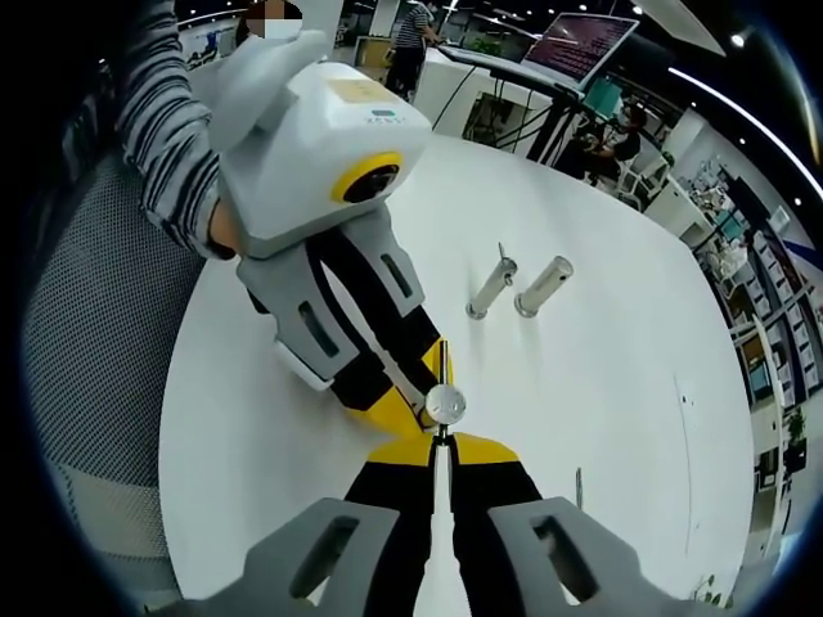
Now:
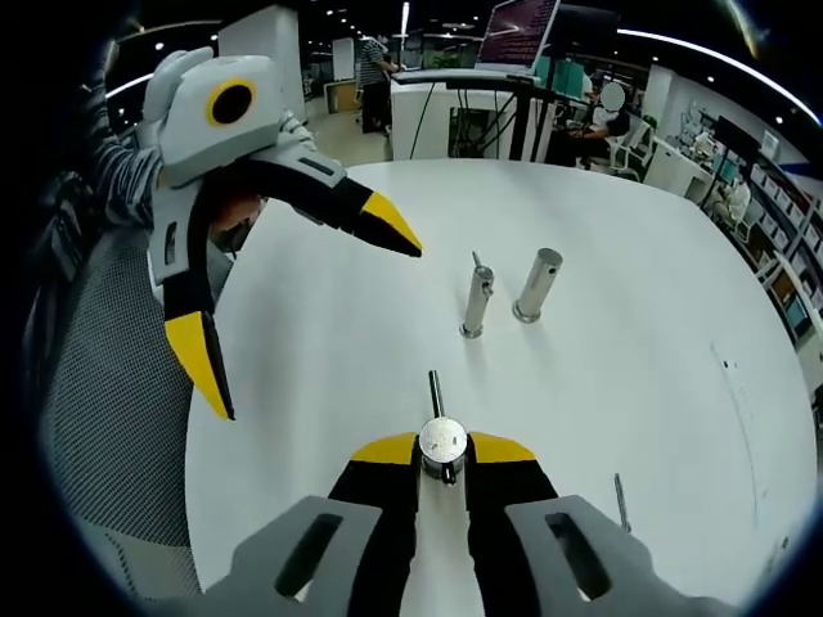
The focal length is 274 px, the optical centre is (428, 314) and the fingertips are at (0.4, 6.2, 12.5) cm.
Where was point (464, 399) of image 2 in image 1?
[464, 372]
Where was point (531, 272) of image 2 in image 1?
[542, 273]
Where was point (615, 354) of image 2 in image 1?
[594, 364]
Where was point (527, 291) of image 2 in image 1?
[533, 288]
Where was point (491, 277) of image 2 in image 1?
[514, 270]
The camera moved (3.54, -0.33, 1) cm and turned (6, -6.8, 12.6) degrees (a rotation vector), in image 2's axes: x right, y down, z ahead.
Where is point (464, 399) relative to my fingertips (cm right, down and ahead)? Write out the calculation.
Same point in image 1: (464, 372)
Lens distortion: small
With the camera's turn undone = (464, 372) rotated by (-6, 6.8, -12.6) degrees = (515, 391)
Parallax in x = 515 − 464 = 51 px
Pixels from centre = 515 − 428 = 87 px
Depth = (focal length × move right − pixels from centre × move ahead) / parallax = (274 × 3.54 − 87 × 1) / 51 = (969.96 − 87) / 51 = 882.96 / 51 = 17.3 cm
Right of the camera ≈ 2.4 cm
Down from the camera ≈ 5.6 cm
From the fingertips = (right, down, depth) − fingertips = (2.4, 5.6, 17.3) − (0.4, 6.2, 12.5) = (2.0, -0.6, 4.8) cm
Would the fingertips close on that exact spot? no
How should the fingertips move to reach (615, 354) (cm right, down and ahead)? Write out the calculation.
Same point in image 1: (594, 364)
Lens distortion: too large to triangulate
Depth ≈ 19.8 cm
Right of the camera ≈ 16.4 cm
Down from the camera ≈ 3.5 cm
From the fingertips = (right, down, depth) − fingertips = (16.4, 3.5, 19.8) − (0.4, 6.2, 12.5) = (16.0, -2.7, 7.3) cm
Would the fingertips close on that exact spot? no
